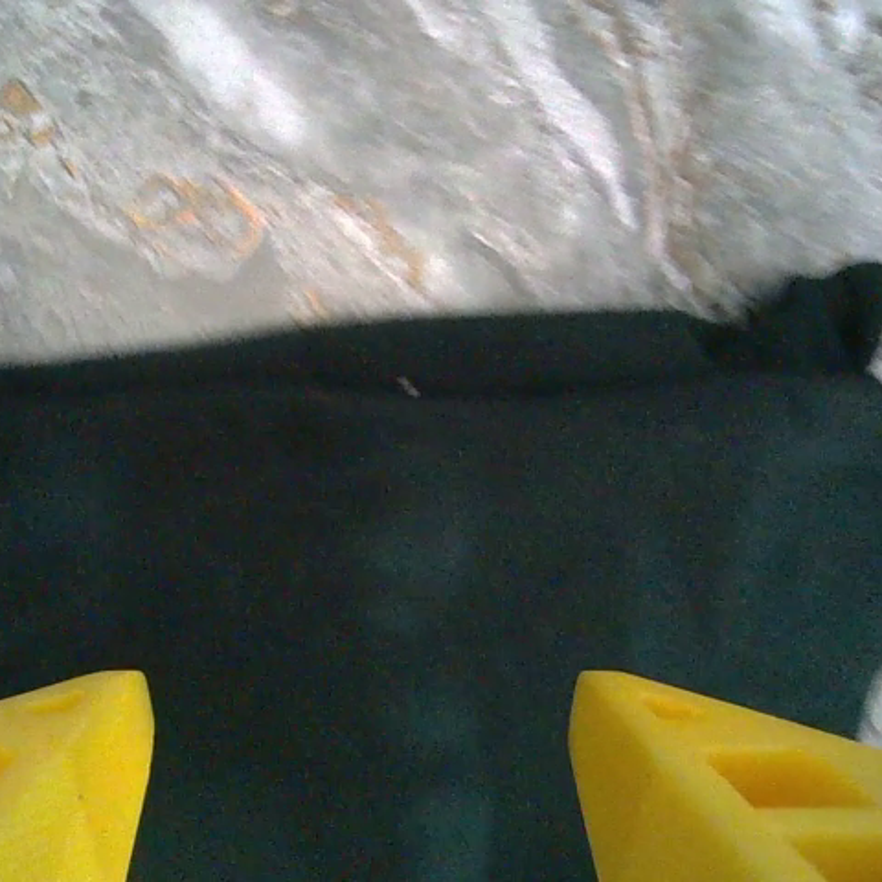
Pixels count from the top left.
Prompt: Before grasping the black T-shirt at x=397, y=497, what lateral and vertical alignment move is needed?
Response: 0.7 centimetres right, then 0.4 centimetres up

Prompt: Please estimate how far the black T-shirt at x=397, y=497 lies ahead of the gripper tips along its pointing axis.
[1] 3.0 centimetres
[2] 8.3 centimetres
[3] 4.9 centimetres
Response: [3] 4.9 centimetres

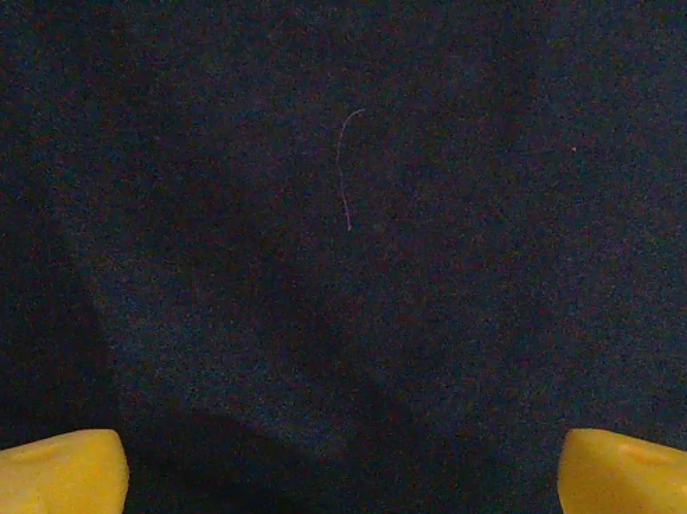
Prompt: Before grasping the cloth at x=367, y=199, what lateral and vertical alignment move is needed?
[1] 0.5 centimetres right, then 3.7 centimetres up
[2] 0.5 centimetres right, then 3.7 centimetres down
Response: [1] 0.5 centimetres right, then 3.7 centimetres up

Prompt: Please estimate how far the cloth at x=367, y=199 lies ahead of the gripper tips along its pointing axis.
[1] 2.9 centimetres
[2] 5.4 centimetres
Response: [1] 2.9 centimetres

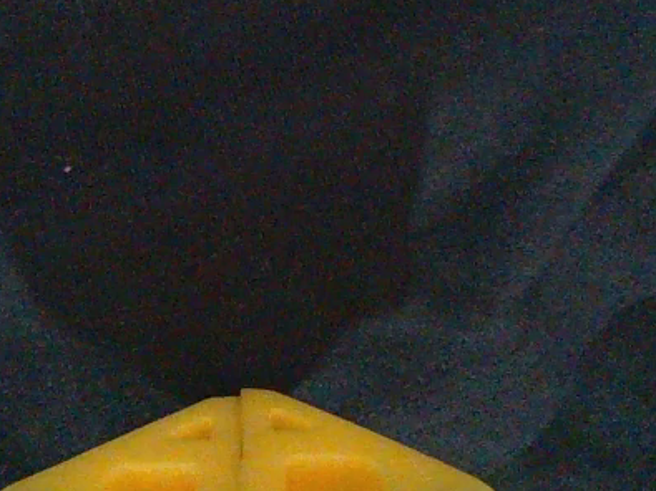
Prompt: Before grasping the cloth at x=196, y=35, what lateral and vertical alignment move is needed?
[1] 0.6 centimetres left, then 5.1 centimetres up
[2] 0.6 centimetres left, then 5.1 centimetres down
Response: [1] 0.6 centimetres left, then 5.1 centimetres up

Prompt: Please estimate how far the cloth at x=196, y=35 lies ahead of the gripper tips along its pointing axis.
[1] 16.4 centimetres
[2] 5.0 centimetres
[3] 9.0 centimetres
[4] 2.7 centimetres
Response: [4] 2.7 centimetres

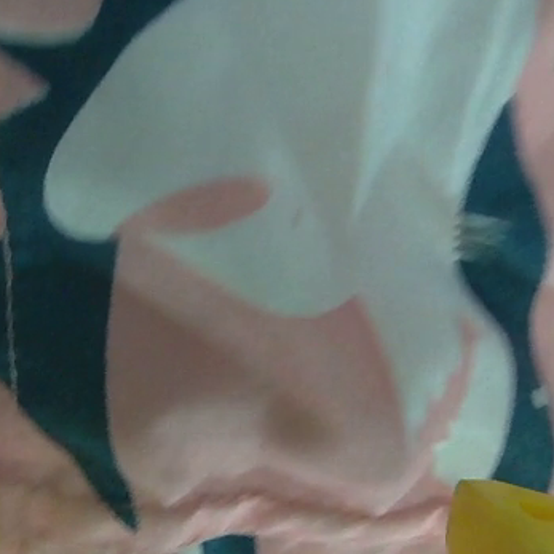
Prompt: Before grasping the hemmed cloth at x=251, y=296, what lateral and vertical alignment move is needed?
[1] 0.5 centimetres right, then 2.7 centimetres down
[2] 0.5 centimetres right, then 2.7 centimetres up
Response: [2] 0.5 centimetres right, then 2.7 centimetres up

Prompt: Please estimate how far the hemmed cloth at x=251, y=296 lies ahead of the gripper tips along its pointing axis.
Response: 1.9 centimetres

